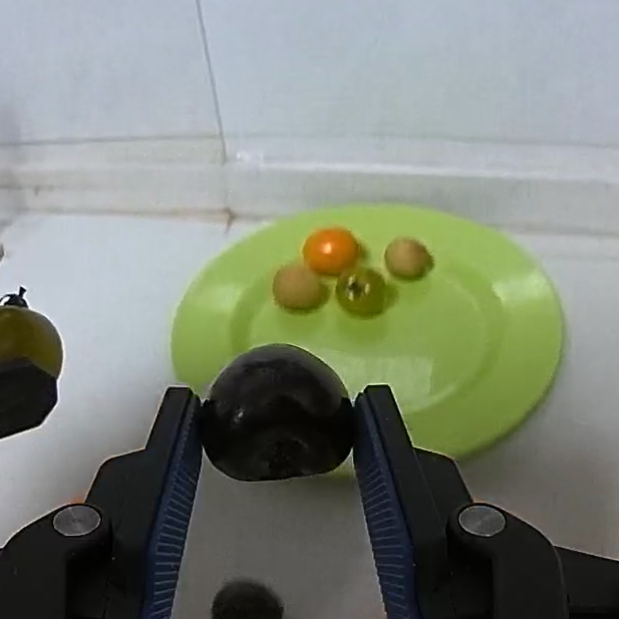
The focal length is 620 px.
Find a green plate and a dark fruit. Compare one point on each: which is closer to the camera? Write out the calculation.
Green plate: at (466, 342), depth ~ 32.9 cm
Dark fruit: at (276, 414), depth ~ 10.9 cm
Compare the depths: 10.9 < 32.9
Closer: dark fruit
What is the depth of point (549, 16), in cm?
34.5
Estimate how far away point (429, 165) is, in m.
0.424
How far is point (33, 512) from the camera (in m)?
0.273
